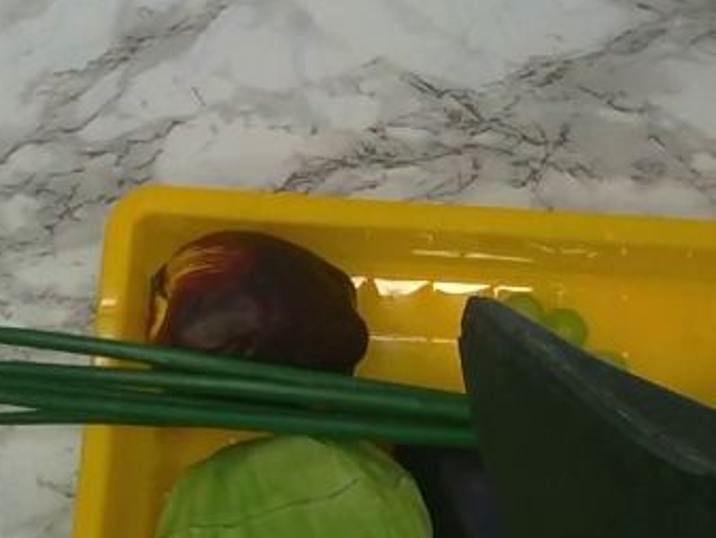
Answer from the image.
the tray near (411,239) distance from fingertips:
190 mm
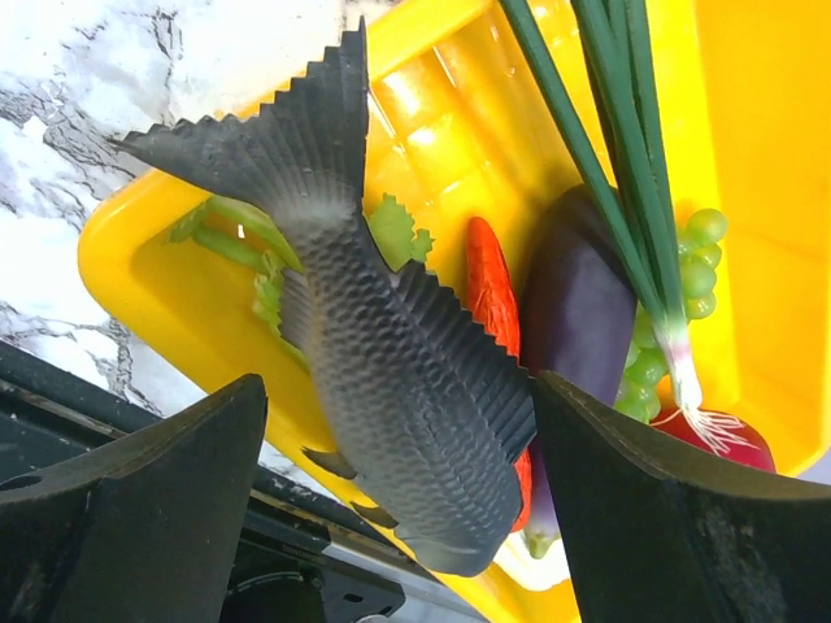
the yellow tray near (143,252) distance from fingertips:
76 mm
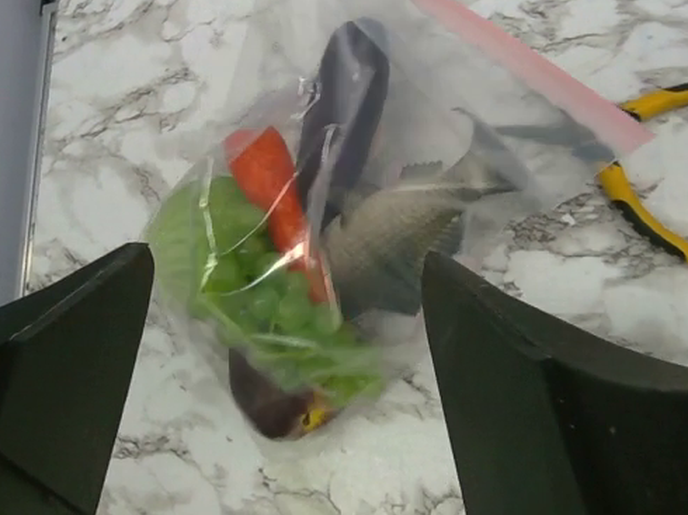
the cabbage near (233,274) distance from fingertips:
156 mm
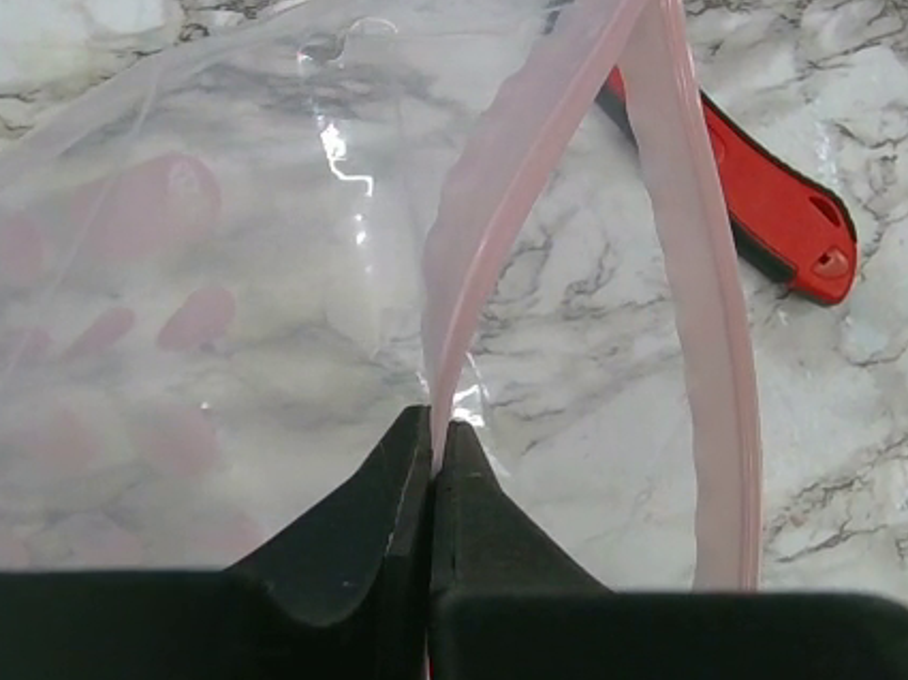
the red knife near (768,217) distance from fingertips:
219 mm
